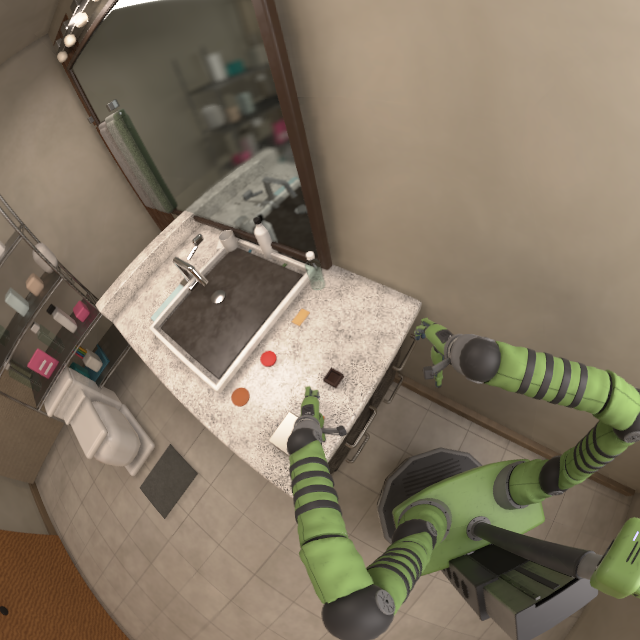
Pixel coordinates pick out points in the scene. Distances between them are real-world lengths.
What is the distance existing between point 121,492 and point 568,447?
3118mm

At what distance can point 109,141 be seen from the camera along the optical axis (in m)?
1.15

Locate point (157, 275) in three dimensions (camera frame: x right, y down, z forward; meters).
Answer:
(-0.893, -0.245, 1.372)

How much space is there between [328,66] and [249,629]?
2.65 metres

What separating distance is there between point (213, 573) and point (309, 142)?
2319 mm

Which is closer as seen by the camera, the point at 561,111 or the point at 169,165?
the point at 561,111

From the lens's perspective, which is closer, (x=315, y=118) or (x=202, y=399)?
(x=315, y=118)

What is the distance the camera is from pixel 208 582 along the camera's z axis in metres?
1.19

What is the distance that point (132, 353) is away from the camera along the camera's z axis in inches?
88.19

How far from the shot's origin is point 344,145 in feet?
2.18

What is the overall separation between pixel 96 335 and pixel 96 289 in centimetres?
47.3

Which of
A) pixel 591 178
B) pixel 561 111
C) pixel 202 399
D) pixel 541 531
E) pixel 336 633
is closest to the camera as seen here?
pixel 336 633

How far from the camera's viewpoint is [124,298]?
1.28 metres

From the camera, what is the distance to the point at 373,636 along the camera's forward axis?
199mm

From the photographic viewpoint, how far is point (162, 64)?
22.79 inches

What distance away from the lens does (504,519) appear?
64.2cm

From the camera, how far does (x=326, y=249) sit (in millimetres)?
1013

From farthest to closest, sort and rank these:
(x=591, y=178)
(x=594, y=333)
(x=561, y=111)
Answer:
(x=594, y=333), (x=591, y=178), (x=561, y=111)

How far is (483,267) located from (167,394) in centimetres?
221.9

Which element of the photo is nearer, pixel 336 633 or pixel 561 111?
pixel 336 633

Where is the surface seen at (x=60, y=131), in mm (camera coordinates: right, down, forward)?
(-1907, -1385, 1112)

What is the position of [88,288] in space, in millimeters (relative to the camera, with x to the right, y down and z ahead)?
(-2059, -280, 1927)

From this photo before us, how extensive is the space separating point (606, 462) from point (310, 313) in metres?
1.05
